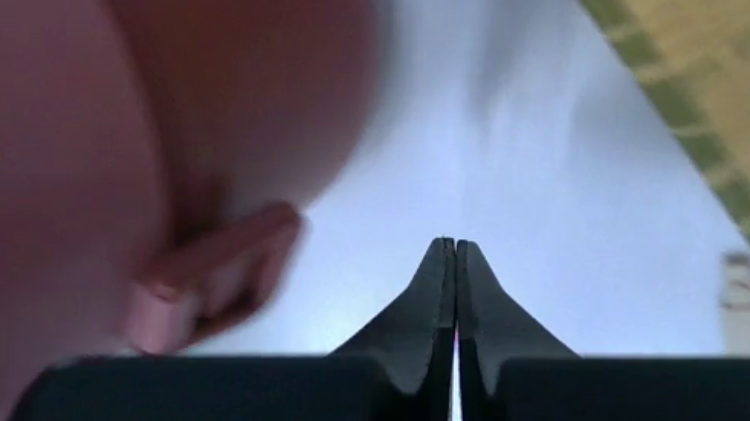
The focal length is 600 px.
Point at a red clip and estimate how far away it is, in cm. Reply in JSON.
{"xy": [206, 286], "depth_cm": 12.0}
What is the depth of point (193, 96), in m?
0.12
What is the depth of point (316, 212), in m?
0.24
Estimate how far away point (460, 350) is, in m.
0.09
